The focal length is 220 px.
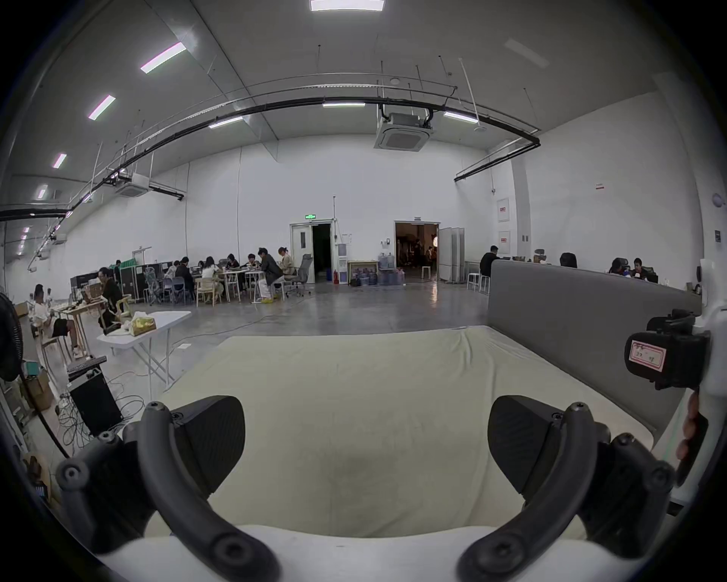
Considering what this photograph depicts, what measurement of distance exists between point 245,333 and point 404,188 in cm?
671.9

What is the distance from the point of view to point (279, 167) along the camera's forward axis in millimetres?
6427

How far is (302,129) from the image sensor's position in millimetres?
5775

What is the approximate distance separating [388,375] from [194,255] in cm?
889.3

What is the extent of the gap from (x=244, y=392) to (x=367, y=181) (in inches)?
291.26

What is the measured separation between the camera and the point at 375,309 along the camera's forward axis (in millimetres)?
4131

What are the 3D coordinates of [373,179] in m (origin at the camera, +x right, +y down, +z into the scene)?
(0.348, -3.903, 6.825)

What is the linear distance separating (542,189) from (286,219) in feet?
29.697

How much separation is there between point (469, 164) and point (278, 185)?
7282 mm

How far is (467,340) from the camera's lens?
1.283 meters

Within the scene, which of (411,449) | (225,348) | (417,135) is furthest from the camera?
(417,135)

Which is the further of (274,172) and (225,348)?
(274,172)

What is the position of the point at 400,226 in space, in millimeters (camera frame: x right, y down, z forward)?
(1342, -2413, 7619)

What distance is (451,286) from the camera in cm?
634.3

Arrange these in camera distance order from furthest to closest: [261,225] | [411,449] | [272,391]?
[261,225]
[272,391]
[411,449]

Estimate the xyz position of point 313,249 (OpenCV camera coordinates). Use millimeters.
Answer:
(-1740, -1451, 7266)

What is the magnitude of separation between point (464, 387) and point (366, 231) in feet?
22.235

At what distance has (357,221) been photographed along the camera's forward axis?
23.093ft

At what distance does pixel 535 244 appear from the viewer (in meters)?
6.041

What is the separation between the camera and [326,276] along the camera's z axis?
7840 mm

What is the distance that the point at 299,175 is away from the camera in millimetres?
6567

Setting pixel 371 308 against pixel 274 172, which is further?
pixel 274 172

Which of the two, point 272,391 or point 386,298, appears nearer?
point 272,391
